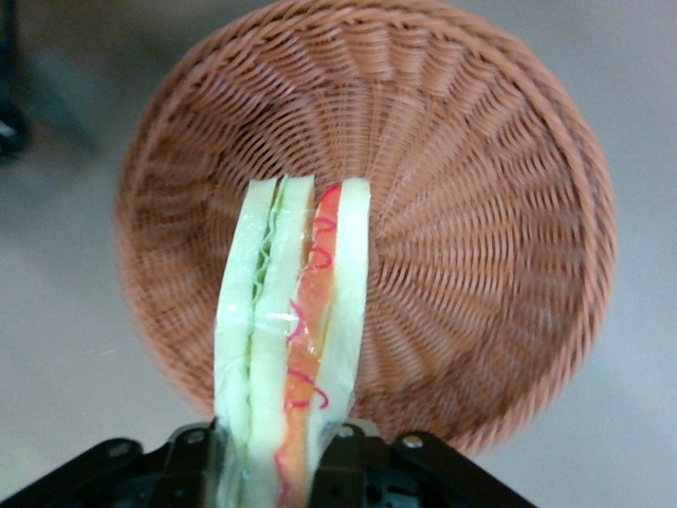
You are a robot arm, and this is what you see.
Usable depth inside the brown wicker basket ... 4.9 centimeters
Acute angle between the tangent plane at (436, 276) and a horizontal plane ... 4°
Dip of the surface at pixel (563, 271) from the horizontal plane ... 56°
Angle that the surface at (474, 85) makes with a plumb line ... 39°
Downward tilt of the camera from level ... 74°
